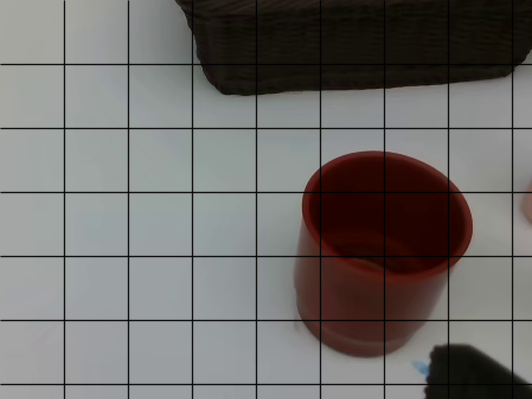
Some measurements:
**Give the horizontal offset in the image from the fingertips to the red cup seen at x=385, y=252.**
12.3 centimeters to the right

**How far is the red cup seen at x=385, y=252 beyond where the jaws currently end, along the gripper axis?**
around 29.1 centimeters

